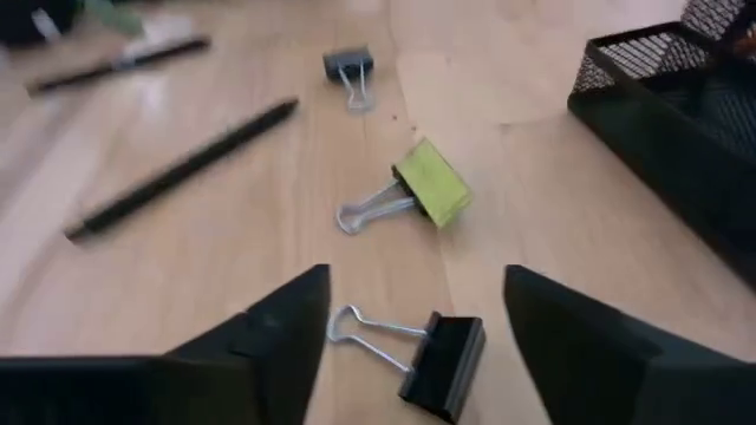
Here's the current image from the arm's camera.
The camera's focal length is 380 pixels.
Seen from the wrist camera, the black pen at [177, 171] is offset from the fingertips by 123 mm left.
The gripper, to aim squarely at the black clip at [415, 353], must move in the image down.
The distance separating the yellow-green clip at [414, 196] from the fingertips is 78 mm.
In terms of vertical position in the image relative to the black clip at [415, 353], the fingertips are further up.
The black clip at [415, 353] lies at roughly 138 mm from the camera.
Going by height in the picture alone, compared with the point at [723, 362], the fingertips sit higher.
